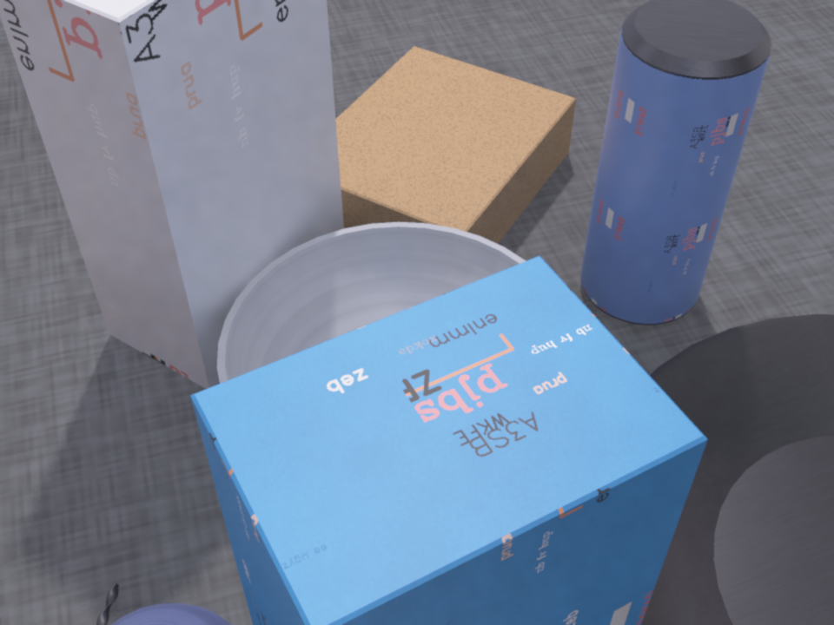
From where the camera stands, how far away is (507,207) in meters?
0.465

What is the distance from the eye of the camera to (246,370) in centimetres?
38.6

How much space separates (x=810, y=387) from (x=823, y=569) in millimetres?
78

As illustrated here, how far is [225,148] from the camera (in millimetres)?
354

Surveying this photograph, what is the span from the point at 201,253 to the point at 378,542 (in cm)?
20.6

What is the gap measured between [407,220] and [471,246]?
1.39 inches

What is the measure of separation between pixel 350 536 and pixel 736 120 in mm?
241

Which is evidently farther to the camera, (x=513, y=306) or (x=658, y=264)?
(x=658, y=264)

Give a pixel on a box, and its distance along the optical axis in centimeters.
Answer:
(449, 146), 46.8 centimeters

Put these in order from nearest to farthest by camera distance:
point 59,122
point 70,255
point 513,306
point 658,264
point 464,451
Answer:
point 464,451, point 513,306, point 59,122, point 658,264, point 70,255

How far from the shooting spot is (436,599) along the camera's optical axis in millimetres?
189

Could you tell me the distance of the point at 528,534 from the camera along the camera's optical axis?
19.0 cm

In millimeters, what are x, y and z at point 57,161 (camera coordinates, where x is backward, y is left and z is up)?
(-361, 130, 55)

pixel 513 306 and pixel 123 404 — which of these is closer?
pixel 513 306

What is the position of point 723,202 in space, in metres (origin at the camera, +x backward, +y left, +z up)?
(-0.394, -0.121, 0.044)

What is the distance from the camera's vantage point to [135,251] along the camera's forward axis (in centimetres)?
37.1

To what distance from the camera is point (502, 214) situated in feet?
1.518

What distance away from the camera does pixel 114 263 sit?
0.388m
